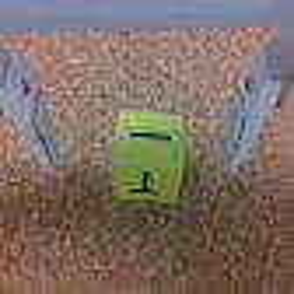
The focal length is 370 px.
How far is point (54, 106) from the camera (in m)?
0.24
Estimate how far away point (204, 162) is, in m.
0.22
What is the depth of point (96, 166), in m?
0.21
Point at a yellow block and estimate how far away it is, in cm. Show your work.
Location: (148, 155)
Edges: (148, 113), (148, 197)
Apparent size = 197 - 113 = 84 px
Real size: about 4.3 cm
Depth = focal length * real size / apparent size = 370 * 4.3 / 84 = 18.9 cm
